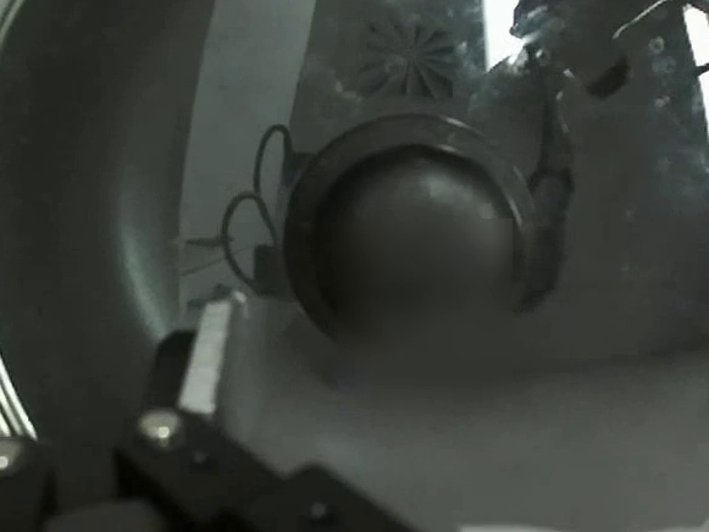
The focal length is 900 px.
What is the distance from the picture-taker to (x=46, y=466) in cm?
10.5

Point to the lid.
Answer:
(109, 75)

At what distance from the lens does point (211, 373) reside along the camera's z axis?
0.13 m

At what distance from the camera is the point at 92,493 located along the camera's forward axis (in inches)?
4.34

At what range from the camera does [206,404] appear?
12.3 centimetres

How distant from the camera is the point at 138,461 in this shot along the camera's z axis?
109 millimetres

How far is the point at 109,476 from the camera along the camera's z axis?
0.11 m

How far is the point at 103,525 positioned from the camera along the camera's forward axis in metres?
0.11
